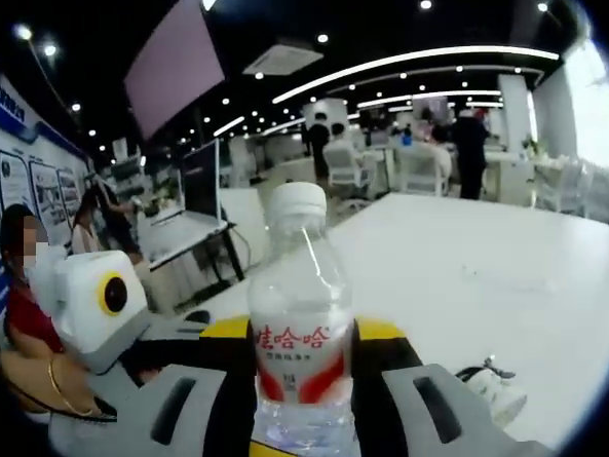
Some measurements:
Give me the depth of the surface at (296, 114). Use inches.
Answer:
About 181.4 in.
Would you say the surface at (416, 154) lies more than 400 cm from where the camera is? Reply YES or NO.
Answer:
NO.
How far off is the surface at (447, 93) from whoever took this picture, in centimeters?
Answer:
About 357.0 cm.
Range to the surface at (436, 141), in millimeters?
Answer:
About 1961 mm.
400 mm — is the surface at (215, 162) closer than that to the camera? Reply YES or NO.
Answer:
NO.
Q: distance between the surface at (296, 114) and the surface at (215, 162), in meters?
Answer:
About 4.755 m.
